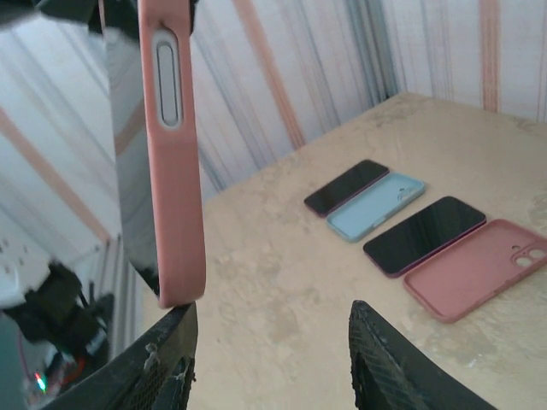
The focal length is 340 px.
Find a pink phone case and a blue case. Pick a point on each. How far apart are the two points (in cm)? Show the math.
Pink phone case: pixel (483, 264), depth: about 37.6 cm
Blue case: pixel (385, 198), depth: about 52.2 cm
Difference in the image plane: about 9.8 cm
Depth difference = 52.2 - 37.6 = 14.6 cm
Straight-line distance = sqrt(difference in the image plane^2 + depth difference^2) = sqrt(9.8^2 + 14.6^2) = 17.6 cm
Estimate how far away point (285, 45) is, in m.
0.737
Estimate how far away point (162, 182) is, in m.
0.074
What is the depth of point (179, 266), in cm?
7.8
